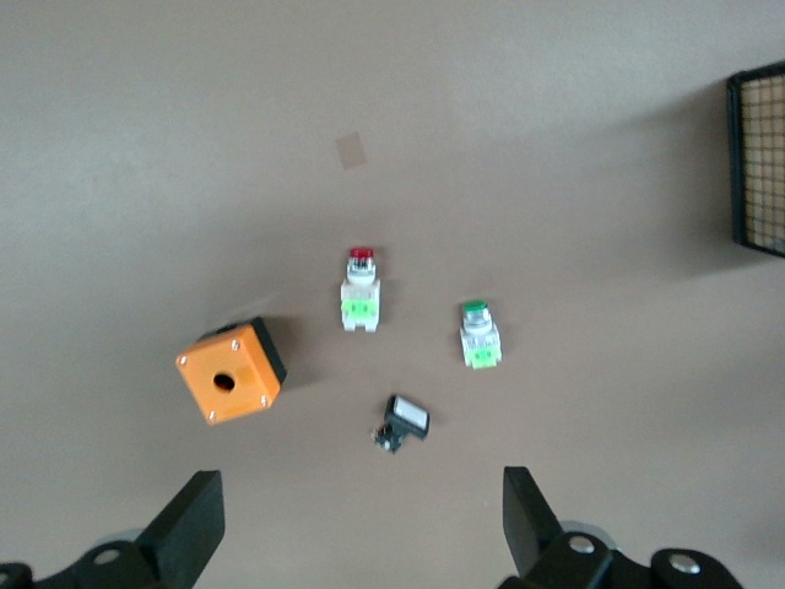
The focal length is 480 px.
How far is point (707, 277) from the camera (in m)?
0.48
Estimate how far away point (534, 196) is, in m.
0.46
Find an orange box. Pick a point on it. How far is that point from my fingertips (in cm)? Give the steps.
Where the fingertips would meet: at (366, 479), depth ≈ 16.4 cm
Orange box: at (233, 371), depth ≈ 45.8 cm
Forward = object depth - fingertip depth = 45.8 - 16.4 = 29.4 cm
Right of the fingertips ≈ -14.7 cm
Down from the fingertips ≈ 0.7 cm
Distance = √(forward² + right² + down²) = √(29.4² + (-14.7)² + 0.7²) = 32.9 cm
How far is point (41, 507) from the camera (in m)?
0.60
